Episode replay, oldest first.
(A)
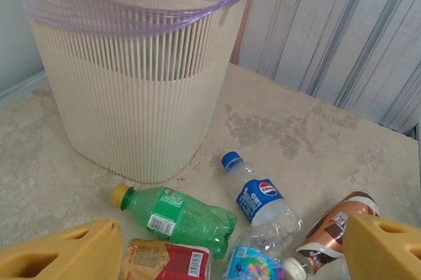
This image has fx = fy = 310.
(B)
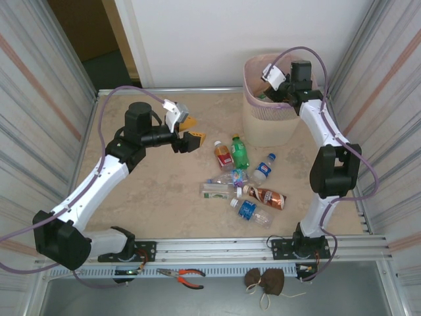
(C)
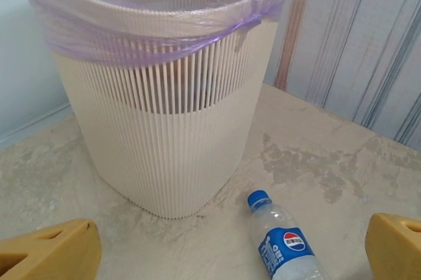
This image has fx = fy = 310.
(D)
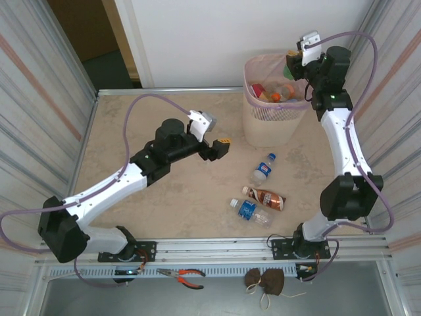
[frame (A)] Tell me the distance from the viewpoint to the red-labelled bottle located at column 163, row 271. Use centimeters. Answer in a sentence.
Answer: The depth of the red-labelled bottle located at column 163, row 271 is 32.1 cm.
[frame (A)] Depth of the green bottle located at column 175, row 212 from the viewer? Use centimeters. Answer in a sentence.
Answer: The range from the camera to the green bottle located at column 175, row 212 is 37.3 cm.
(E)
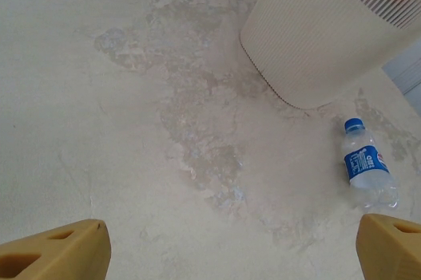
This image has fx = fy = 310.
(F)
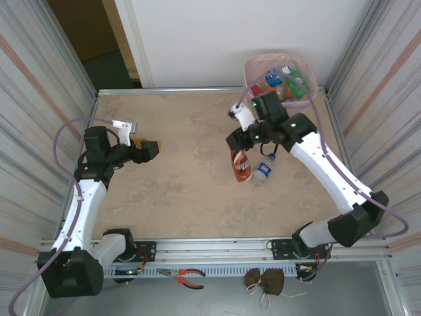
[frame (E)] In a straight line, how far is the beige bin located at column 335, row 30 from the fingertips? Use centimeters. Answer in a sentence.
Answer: The straight-line distance between the gripper tips and the beige bin located at column 335, row 30 is 37.5 cm.
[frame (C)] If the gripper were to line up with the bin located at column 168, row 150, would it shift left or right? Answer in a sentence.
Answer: The lateral correction needed for the bin located at column 168, row 150 is to the left.
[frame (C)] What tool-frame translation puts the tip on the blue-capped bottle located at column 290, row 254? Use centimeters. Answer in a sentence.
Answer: In the end effector's own frame, reaching the blue-capped bottle located at column 290, row 254 takes a move of 6.9 cm right, 22.1 cm down and 17.6 cm forward.
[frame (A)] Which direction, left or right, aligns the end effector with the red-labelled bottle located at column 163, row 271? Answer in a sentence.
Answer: With respect to the fingers, the red-labelled bottle located at column 163, row 271 is located on the left.
